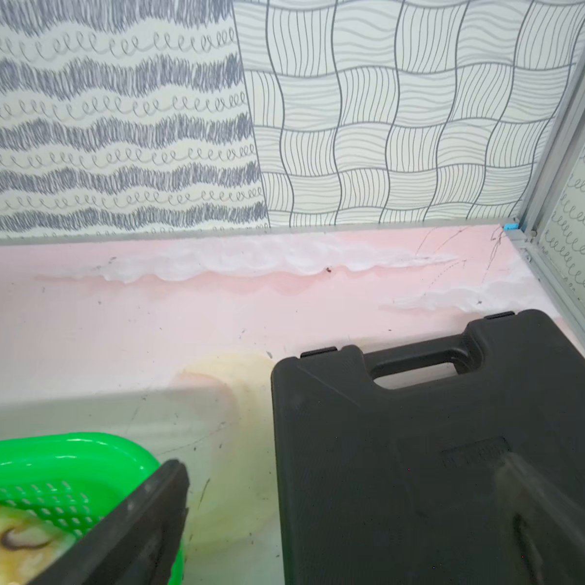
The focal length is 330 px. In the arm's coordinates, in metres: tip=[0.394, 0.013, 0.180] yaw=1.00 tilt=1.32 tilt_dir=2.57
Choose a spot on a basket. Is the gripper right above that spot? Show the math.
Basket: at (67, 478)
Where the gripper would land: (339, 559)
Offset right in the picture ≈ -0.144 m
Offset up in the picture ≈ 0.028 m
Picture right, in the arm's axes = (cos(yaw), sin(yaw)) = (cos(1.00), sin(1.00)) = (0.540, 0.841)
Picture up, in the arm's axes = (-sin(yaw), cos(yaw)) = (-0.841, 0.540)
Move = offset right × picture right + offset up × picture up = -0.144 × (0.540, 0.841) + 0.028 × (-0.841, 0.540) = (-0.101, -0.106) m
Target = tip + move = (0.394, 0.013) + (-0.101, -0.106) = (0.293, -0.093) m
Length of the move = √((-0.101)² + (-0.106)²) = 0.146 m
Lined up (within 0.02 m)? 0.146 ≥ 0.02, so no
